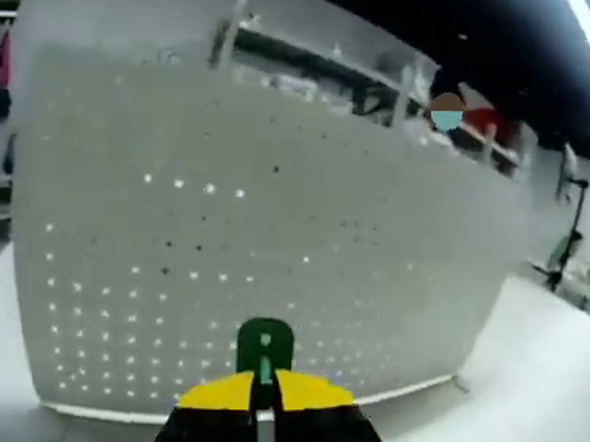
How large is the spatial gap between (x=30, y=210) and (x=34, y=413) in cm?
24.7

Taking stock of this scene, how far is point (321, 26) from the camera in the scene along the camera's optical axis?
8.822 feet

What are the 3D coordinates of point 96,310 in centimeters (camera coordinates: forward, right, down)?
(24.6, -17.5, 8.1)

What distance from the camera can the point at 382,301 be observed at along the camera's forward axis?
37.9 centimetres

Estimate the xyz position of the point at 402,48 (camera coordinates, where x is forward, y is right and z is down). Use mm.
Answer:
(3134, 1238, -1886)

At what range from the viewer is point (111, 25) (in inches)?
76.65

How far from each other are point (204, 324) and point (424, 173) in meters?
0.280

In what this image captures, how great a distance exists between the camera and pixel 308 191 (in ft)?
0.960

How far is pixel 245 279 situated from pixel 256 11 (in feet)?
9.342

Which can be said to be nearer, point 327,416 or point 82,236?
point 327,416

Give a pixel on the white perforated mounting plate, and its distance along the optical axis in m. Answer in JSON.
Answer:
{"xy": [224, 259], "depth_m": 0.281}

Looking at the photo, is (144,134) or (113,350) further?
(113,350)

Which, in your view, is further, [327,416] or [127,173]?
[127,173]

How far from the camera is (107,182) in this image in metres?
0.221

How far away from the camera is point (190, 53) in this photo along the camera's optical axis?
2324mm

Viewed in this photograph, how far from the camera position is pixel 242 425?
71 mm

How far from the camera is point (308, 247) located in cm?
31.1

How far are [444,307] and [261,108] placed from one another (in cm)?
38.7
